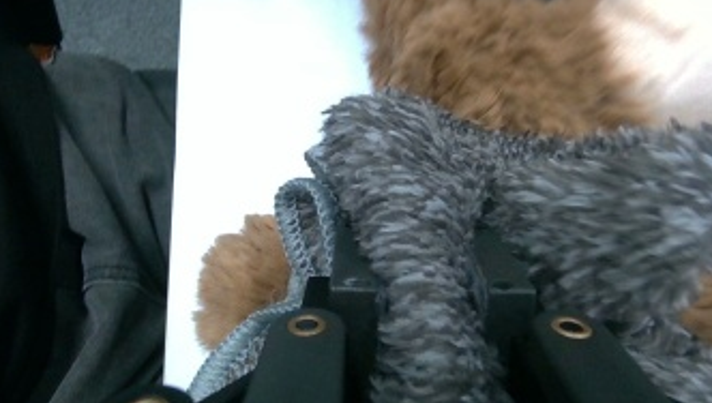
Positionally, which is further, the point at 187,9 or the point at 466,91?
the point at 187,9

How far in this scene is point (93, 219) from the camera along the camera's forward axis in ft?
0.880

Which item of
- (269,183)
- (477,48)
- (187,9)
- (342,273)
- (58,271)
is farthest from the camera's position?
(58,271)

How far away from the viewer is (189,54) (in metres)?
0.212

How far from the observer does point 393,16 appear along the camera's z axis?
0.147m

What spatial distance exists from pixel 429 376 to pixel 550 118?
0.081 meters

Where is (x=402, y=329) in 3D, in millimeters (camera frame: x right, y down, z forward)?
(7, 20, 73)

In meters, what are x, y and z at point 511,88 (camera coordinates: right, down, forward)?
(0.040, -0.029, 0.119)

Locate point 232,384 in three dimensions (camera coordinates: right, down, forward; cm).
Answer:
(-1.8, 2.7, 6.8)

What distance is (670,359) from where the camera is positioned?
0.082 m

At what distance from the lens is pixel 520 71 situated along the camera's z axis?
0.404 feet

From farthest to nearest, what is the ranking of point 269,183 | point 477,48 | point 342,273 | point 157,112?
point 157,112, point 269,183, point 477,48, point 342,273

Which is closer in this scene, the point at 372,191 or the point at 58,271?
the point at 372,191

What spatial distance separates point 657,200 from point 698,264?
0.54 inches

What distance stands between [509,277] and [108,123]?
0.996ft

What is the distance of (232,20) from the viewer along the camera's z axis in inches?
8.84

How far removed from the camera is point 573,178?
9.1 cm

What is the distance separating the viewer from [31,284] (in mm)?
233

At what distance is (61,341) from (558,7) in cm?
27.2

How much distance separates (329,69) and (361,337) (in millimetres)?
169

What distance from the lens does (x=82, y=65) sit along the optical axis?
0.324 m

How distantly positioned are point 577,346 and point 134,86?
1.124 ft

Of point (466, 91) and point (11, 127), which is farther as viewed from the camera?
point (11, 127)
